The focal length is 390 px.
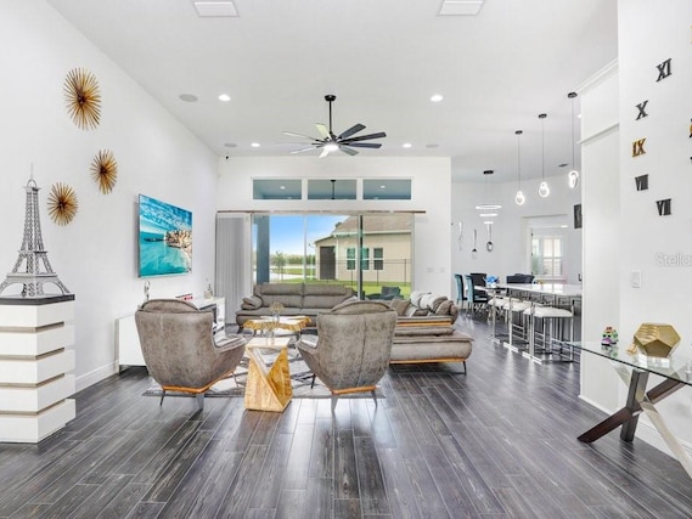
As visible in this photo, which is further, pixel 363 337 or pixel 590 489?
pixel 363 337

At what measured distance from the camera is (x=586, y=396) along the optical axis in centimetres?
374

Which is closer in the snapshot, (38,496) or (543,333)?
(38,496)

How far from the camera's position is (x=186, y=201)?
665cm

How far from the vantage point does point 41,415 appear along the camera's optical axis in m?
2.73

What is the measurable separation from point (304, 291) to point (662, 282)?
19.2 ft

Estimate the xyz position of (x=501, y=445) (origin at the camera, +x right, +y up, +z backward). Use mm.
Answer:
(1126, -1348, -2817)

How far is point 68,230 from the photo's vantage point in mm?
3742

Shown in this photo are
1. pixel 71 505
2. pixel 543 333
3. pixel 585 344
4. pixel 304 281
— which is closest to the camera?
pixel 71 505

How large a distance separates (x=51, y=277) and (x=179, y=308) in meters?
0.94

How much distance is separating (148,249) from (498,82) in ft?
16.8

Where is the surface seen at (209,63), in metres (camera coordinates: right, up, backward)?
(-1.59, 2.29, -4.47)

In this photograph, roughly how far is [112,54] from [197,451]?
429cm

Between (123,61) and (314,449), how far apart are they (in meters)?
4.67

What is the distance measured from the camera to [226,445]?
108 inches

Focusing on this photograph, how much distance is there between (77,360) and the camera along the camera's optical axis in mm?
3851

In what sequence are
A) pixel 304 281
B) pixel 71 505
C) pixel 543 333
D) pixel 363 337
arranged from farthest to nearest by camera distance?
pixel 304 281, pixel 543 333, pixel 363 337, pixel 71 505

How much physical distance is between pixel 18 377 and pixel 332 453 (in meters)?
2.26

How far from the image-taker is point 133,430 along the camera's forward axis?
2979 mm

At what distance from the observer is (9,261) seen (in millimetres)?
3014

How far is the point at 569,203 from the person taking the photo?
10307 millimetres

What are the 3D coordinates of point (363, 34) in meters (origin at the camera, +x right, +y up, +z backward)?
(0.17, 2.29, -3.93)

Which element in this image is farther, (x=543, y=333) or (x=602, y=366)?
(x=543, y=333)
